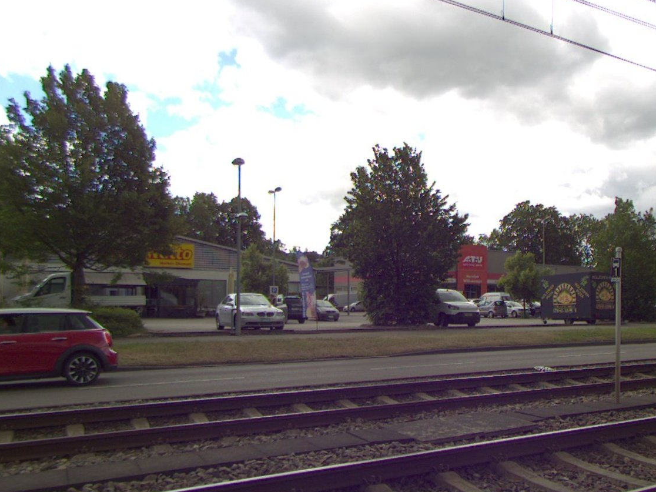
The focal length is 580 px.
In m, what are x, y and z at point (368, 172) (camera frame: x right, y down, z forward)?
(1.92, -3.23, 26.91)

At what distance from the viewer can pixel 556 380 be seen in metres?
9.40

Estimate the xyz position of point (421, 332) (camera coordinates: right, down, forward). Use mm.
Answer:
(3226, 2837, 19501)

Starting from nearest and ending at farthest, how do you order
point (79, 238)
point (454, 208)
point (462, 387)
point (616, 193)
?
point (462, 387), point (79, 238), point (454, 208), point (616, 193)

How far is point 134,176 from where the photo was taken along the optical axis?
20041 mm

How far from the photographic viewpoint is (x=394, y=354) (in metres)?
15.2

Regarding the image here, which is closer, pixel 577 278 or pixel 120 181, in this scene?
pixel 120 181

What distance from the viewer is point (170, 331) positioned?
63.6 ft

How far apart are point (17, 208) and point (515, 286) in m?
40.0

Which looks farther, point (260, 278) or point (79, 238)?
point (260, 278)

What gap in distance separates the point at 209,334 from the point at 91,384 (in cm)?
740

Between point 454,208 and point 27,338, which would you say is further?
point 454,208

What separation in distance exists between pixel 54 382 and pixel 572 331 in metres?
17.9

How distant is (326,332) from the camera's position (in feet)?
62.8

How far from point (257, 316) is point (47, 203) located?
25.1 ft

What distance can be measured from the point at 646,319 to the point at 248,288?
79.9 feet

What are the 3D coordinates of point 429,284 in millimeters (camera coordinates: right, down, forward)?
(4538, 1619, 25329)

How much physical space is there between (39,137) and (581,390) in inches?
676

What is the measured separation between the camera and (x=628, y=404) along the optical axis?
22.2 ft

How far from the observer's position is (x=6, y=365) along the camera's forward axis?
421 inches

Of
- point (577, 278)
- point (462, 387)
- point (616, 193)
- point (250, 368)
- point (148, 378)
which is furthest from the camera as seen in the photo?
point (616, 193)

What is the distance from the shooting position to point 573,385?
27.0ft

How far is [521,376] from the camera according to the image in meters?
9.72
